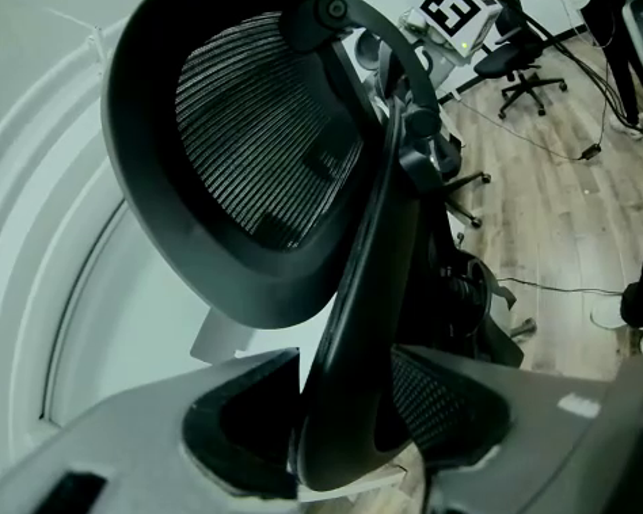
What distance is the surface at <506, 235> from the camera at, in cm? It's roughly 86.3 cm from the lens.
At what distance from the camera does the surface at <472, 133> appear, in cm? Around 142.6 cm.
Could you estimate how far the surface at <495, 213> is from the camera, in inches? I'd say 38.2 in.
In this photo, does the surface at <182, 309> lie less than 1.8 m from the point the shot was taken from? Yes.
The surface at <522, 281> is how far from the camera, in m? The depth is 0.709 m.
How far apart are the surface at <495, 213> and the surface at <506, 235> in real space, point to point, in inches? They're about 7.2 in apart.
